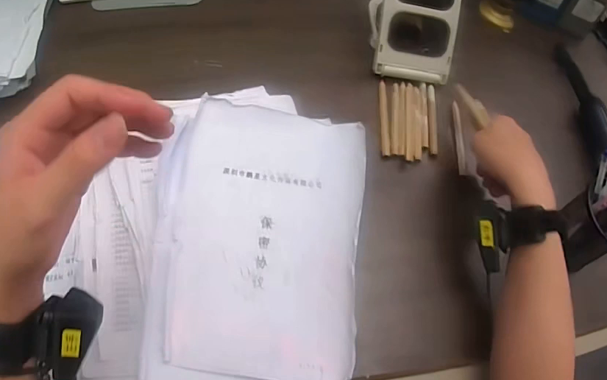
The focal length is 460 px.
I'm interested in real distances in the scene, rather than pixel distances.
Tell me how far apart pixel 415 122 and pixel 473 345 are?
0.918ft

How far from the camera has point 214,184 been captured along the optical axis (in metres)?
0.484

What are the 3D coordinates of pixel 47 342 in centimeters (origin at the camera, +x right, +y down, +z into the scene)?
(-16.6, 10.0, 25.2)

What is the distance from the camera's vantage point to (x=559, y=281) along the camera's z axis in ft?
1.269

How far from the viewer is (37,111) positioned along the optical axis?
209 millimetres

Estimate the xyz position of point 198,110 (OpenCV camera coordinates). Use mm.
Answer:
(-115, -90, 494)

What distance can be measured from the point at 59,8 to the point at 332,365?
64.4 centimetres

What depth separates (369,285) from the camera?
47.8cm

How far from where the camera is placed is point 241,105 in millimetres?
517

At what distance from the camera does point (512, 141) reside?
1.407 feet

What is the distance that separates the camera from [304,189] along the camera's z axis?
19.86 inches

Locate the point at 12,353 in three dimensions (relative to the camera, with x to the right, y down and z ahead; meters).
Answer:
(-0.184, 0.104, 0.233)

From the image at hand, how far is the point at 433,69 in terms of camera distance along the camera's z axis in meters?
0.596

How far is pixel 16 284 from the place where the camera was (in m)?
0.223
